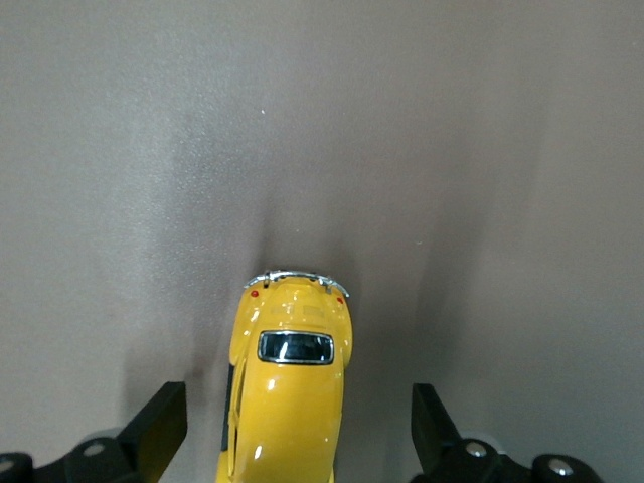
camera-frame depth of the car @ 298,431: 128 mm
